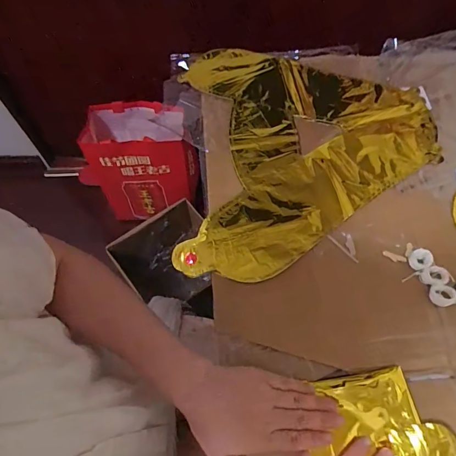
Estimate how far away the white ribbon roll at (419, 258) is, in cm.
43.8
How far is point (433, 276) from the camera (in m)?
0.426
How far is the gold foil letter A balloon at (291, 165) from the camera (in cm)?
51.4
